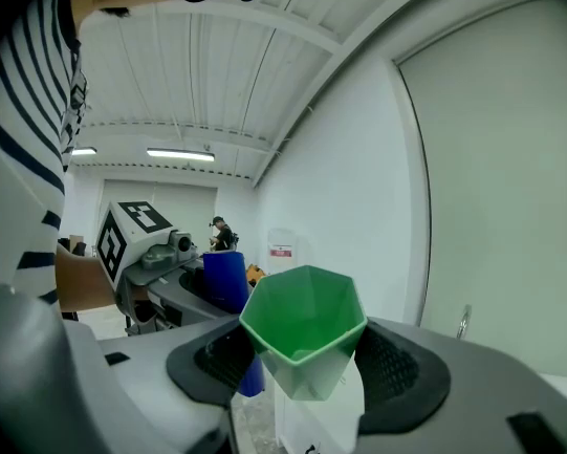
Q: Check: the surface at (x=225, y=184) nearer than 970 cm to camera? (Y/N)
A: Y
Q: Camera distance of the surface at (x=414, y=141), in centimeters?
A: 60.4 cm
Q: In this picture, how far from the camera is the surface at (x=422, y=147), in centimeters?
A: 60.2 cm
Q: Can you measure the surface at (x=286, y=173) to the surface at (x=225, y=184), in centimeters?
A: 248.4 cm
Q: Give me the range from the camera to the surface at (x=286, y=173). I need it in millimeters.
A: 2157 mm
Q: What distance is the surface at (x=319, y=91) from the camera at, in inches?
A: 57.2 in
